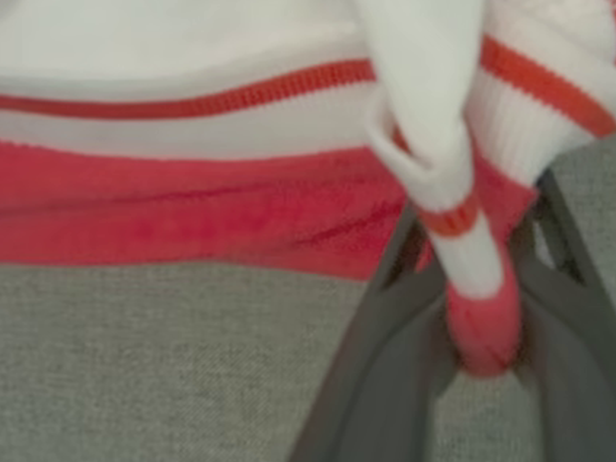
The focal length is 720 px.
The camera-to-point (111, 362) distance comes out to 18.5 cm.
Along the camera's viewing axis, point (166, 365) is 18.0 cm out.
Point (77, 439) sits 19.2 cm from the camera.
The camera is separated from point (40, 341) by 19.1 cm.
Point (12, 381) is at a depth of 19.5 cm.
